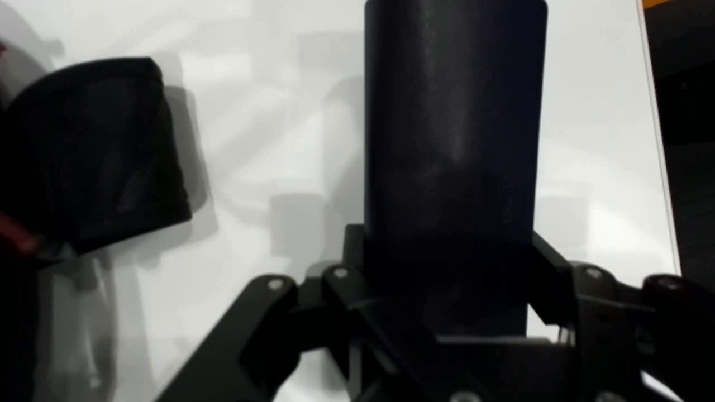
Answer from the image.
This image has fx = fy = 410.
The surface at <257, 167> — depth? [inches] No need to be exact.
8 in

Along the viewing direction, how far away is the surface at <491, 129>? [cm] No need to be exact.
13 cm

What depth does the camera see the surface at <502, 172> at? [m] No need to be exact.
0.13 m

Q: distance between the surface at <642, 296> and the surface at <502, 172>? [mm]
53 mm

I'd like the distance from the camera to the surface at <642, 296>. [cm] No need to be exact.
12 cm

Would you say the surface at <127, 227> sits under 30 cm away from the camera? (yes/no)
Yes

